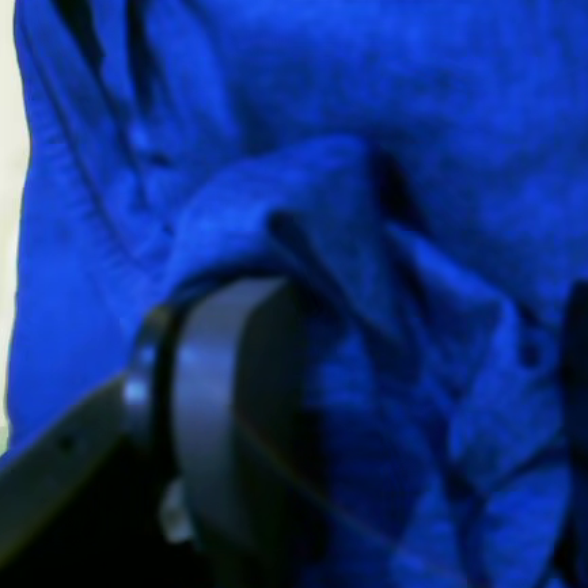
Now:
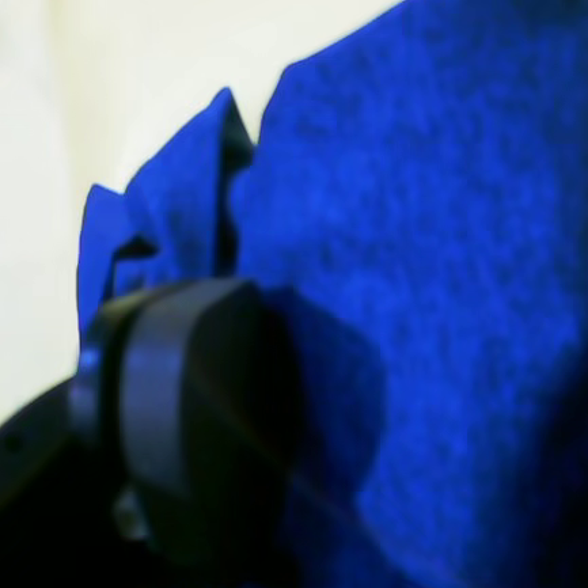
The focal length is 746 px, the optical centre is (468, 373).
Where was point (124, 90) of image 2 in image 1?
out of view
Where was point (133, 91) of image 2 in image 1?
out of view
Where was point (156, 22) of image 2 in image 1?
out of view
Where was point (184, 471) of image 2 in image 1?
on the gripper
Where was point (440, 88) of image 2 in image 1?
out of view
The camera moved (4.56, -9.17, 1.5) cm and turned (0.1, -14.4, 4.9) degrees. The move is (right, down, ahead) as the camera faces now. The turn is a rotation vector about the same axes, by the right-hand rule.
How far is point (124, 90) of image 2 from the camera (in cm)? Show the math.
In image 1: out of view, so can't triangulate
Depth ≈ 25.1 cm
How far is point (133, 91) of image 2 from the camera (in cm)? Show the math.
In image 1: out of view, so can't triangulate
Depth ≈ 24.6 cm
